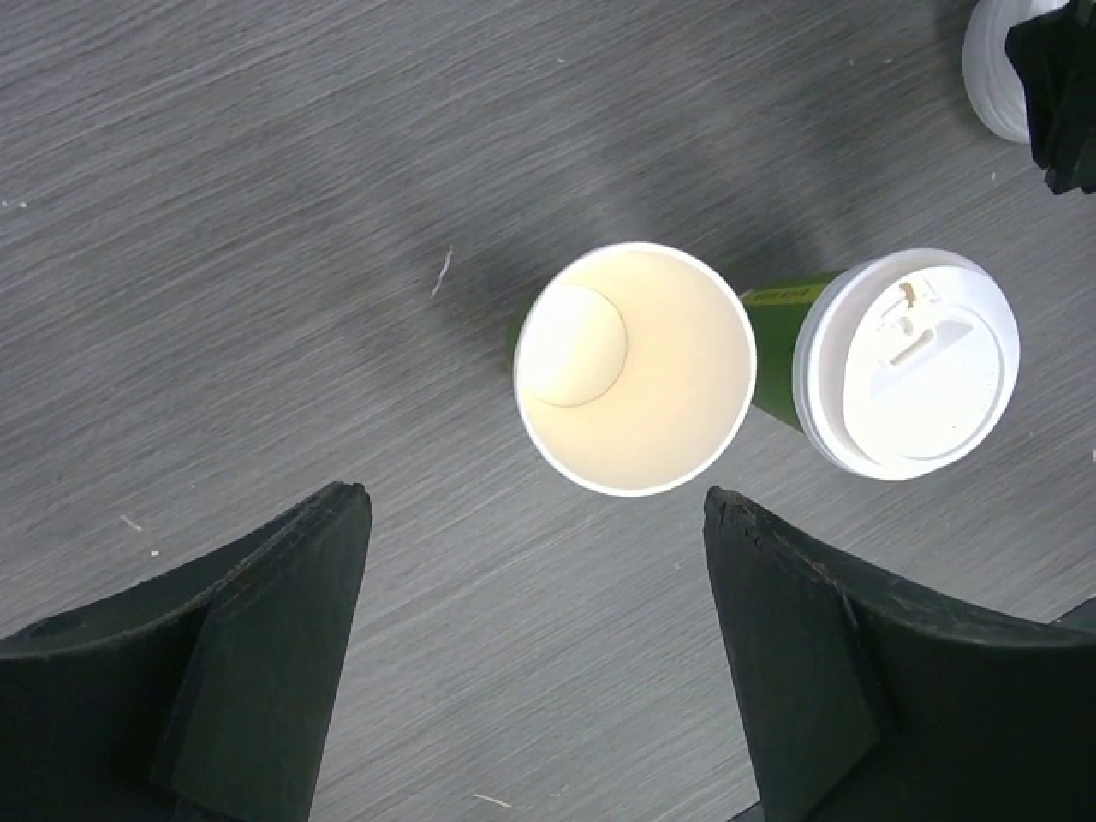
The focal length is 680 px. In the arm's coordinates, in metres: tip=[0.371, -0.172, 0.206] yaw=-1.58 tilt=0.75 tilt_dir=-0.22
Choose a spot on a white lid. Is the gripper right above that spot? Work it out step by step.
White lid: at (934, 351)
Where the gripper would land: (464, 395)
Error right in the image: about 0.164 m
Error up in the image: about 0.027 m
Image right, in the arm's axes = (cos(yaw), sin(yaw)) = (cos(-1.58), sin(-1.58)) = (-0.009, -1.000)
Image up, in the arm's axes = (-sin(yaw), cos(yaw)) = (1.000, -0.009)
Move = error right * image right + error up * image up = 0.164 * (-0.009, -1.000) + 0.027 * (1.000, -0.009) = (0.026, -0.164) m
New position = tip + move = (0.371, -0.172) + (0.026, -0.164) = (0.397, -0.336) m
Distance to move = sqrt(0.026^2 + (-0.164)^2) = 0.166 m
Lined up (within 0.02 m)? 0.166 >= 0.02, so no
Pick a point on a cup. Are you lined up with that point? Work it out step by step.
Cup: at (887, 358)
Where the gripper would land: (464, 395)
Error right in the image: about 0.144 m
Error up in the image: about 0.024 m
Image right, in the arm's axes = (cos(yaw), sin(yaw)) = (cos(-1.58), sin(-1.58)) = (-0.009, -1.000)
Image up, in the arm's axes = (-sin(yaw), cos(yaw)) = (1.000, -0.009)
Move = error right * image right + error up * image up = 0.144 * (-0.009, -1.000) + 0.024 * (1.000, -0.009) = (0.023, -0.144) m
New position = tip + move = (0.371, -0.172) + (0.023, -0.144) = (0.394, -0.316) m
Distance to move = sqrt(0.023^2 + (-0.144)^2) = 0.146 m
Lined up (within 0.02 m)? 0.146 >= 0.02, so no
